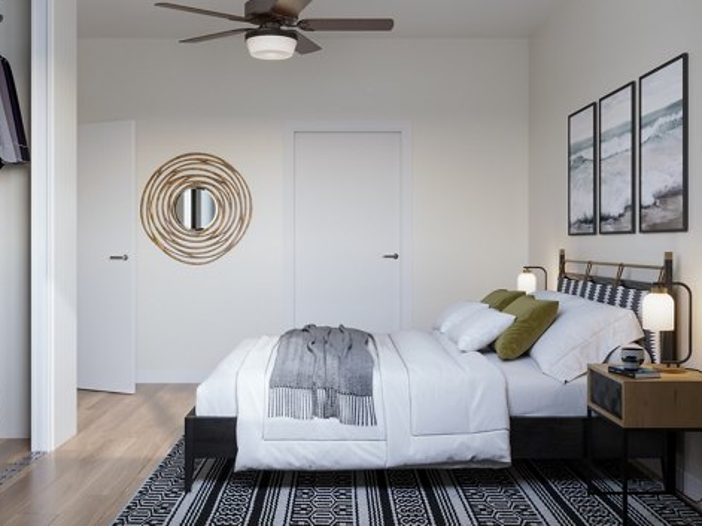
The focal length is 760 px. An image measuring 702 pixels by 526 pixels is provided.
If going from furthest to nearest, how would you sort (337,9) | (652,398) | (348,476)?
(337,9), (348,476), (652,398)

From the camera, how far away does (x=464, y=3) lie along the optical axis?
5093 mm

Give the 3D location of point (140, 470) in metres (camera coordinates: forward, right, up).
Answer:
(3.56, -0.99, -0.97)

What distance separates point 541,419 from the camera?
3304 mm

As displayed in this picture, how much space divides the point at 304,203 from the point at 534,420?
311cm

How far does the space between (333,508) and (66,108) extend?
99.7 inches

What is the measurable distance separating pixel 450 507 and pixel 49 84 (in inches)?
111

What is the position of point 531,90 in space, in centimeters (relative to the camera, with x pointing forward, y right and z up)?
(588, 138, 132)

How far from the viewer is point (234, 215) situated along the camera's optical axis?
5.91 m

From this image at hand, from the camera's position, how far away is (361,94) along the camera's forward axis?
233 inches

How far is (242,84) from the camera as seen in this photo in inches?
232

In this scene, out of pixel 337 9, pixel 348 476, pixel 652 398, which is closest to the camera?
pixel 652 398

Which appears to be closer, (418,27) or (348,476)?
(348,476)

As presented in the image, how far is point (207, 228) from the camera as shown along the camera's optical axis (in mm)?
5894

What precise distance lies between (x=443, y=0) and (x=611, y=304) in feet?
7.85

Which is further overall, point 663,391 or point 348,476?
point 348,476

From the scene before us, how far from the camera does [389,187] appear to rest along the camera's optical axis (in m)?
5.98

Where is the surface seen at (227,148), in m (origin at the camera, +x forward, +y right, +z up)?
(5.90, -0.96, 0.89)

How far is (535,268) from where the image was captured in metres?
5.65

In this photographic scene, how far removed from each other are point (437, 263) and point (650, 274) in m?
2.49

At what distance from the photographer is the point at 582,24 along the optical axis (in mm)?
4634

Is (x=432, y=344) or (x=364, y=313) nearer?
(x=432, y=344)

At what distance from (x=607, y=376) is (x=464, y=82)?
3512 millimetres
